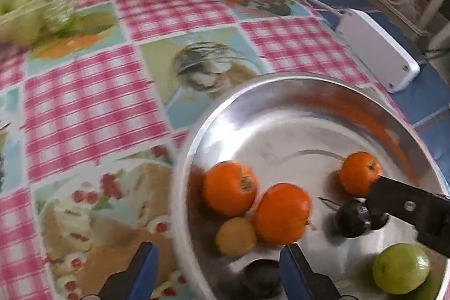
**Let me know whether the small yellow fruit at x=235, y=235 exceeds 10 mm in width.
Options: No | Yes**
Yes

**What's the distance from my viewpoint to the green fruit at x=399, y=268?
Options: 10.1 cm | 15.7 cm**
15.7 cm

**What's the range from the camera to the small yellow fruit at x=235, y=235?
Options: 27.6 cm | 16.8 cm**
16.8 cm

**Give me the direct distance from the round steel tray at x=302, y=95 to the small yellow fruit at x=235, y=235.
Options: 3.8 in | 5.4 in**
5.4 in

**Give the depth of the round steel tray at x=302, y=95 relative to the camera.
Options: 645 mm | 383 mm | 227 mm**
227 mm

